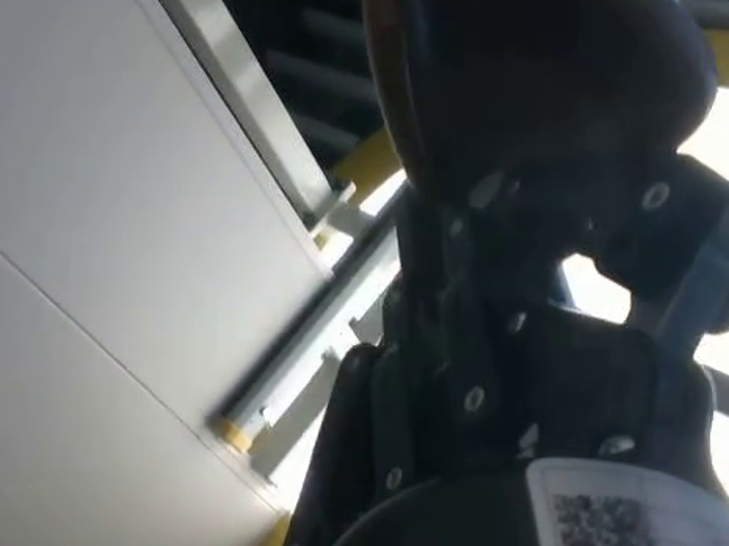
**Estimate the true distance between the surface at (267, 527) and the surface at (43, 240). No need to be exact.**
0.8 metres

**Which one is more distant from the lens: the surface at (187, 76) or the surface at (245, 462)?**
the surface at (245, 462)

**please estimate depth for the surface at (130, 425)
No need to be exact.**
1.5 metres

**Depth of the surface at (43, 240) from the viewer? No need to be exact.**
1.3 metres

